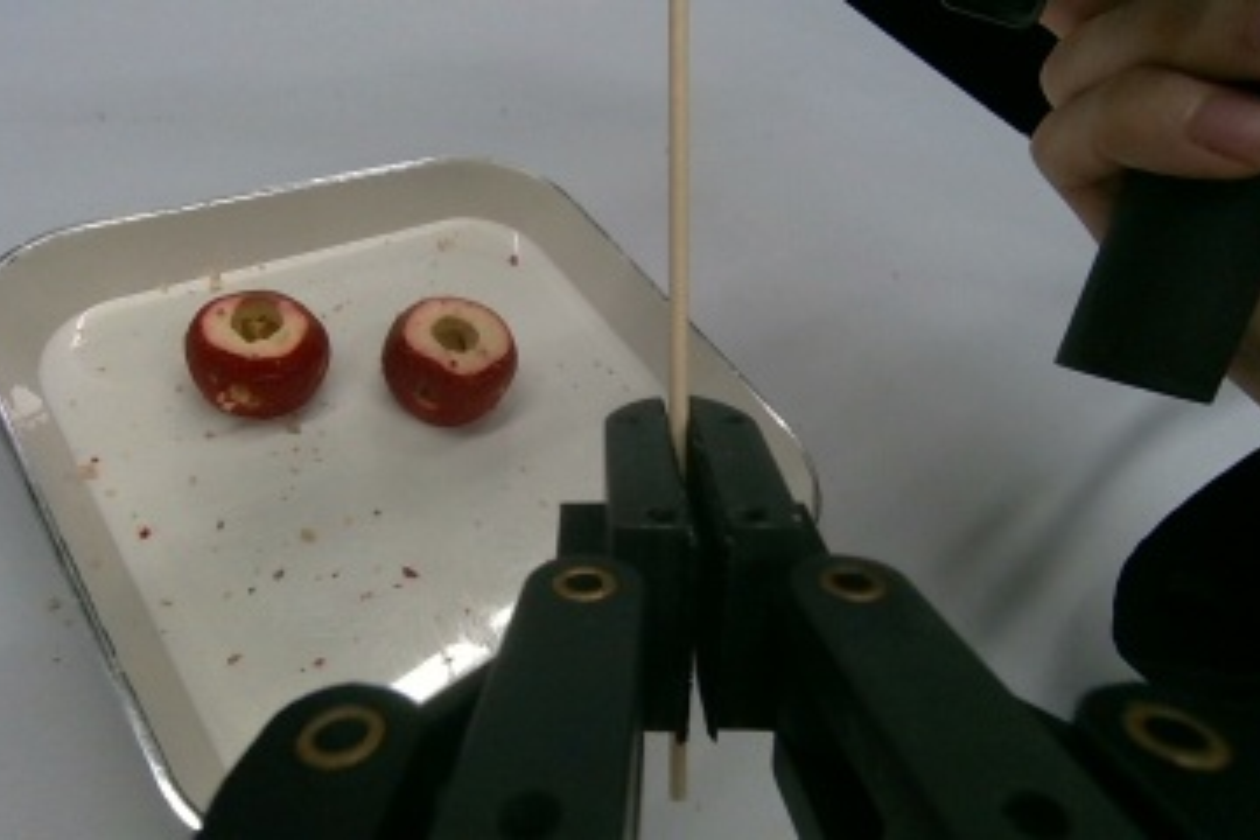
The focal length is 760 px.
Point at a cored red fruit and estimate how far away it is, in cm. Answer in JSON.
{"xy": [257, 344], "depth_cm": 16.2}
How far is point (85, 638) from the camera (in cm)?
13.7
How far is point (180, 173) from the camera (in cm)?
21.5
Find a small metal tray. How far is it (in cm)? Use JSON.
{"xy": [299, 554], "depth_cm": 15.4}
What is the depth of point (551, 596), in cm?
6.7
